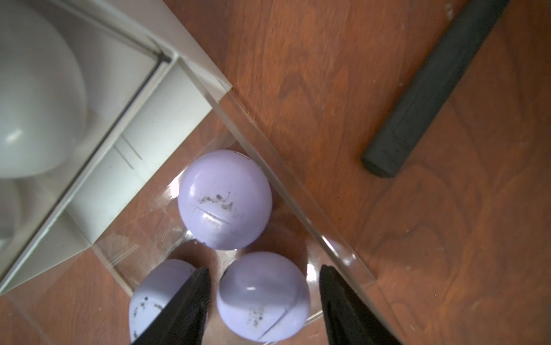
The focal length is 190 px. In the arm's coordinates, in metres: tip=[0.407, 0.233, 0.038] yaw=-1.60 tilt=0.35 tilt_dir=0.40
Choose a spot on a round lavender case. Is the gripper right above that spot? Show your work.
Round lavender case: at (261, 304)
Where the gripper would land: (267, 279)
Offset right in the image ≈ -0.002 m
Offset up in the image ≈ -0.007 m
Image right, in the arm's axes = (cos(yaw), sin(yaw)) = (cos(-1.60), sin(-1.60)) = (-0.029, -1.000)
Image up, in the arm's axes = (-sin(yaw), cos(yaw)) = (1.000, -0.029)
Move = offset right × image right + offset up × image up = -0.002 × (-0.029, -1.000) + (-0.007) × (1.000, -0.029) = (-0.007, 0.002) m
Target = tip + move = (0.407, 0.233) + (-0.007, 0.002) = (0.400, 0.235) m
Distance to move = √((-0.007)² + 0.002²) = 0.007 m
Lined up (within 0.02 m)? 0.007 < 0.02, so yes
